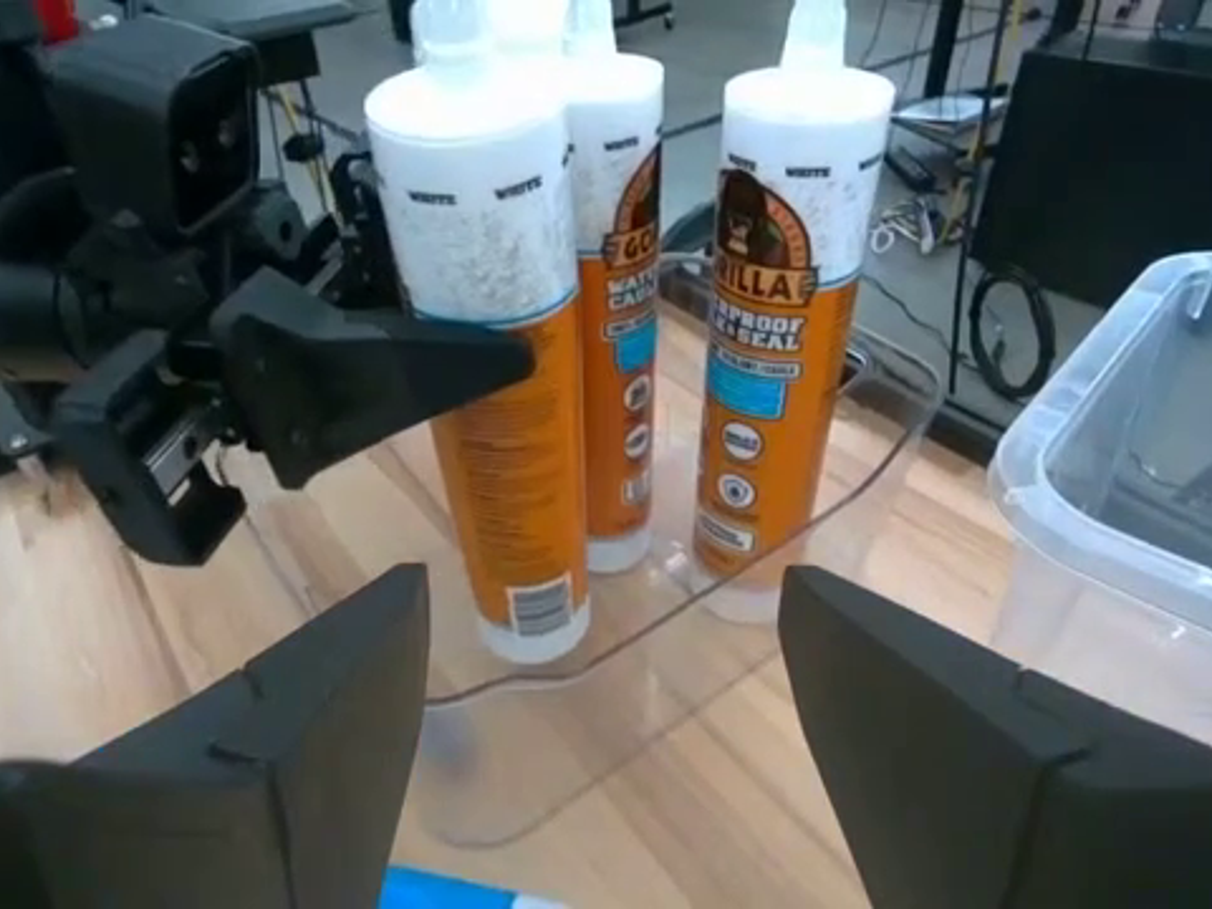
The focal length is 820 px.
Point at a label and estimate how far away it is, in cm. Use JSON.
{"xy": [781, 316], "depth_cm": 26.6}
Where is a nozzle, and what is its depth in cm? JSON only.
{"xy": [814, 39], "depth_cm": 23.2}
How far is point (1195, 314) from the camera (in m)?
0.29
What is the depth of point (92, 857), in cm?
3.7
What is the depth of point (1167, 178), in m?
1.82
